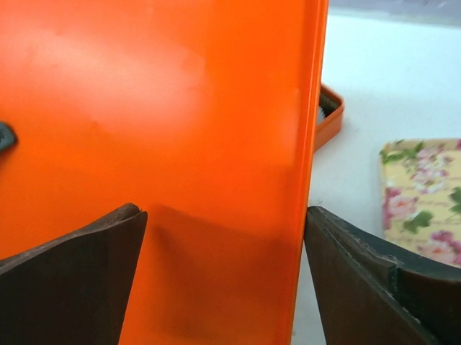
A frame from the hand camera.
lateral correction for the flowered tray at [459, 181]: Right
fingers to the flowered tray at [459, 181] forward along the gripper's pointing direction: 0.156 m
